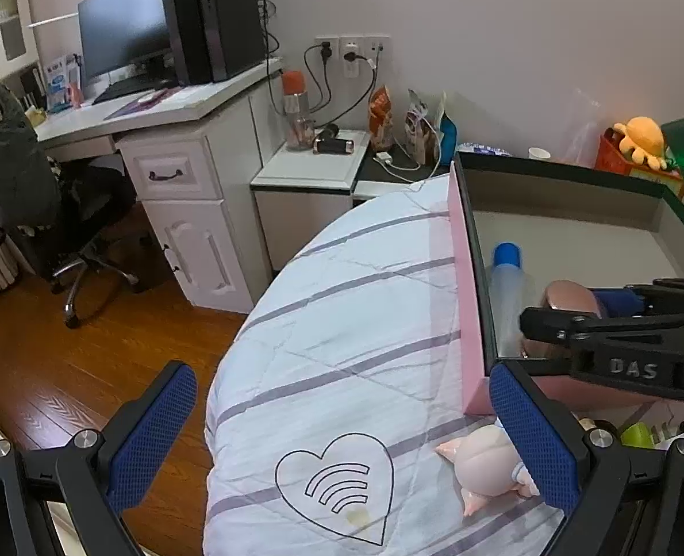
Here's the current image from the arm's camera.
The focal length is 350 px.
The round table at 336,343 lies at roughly 24 cm from the camera.
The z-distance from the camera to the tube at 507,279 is 24 cm.
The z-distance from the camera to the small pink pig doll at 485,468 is 15 cm.
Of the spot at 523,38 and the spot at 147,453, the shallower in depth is the spot at 147,453.
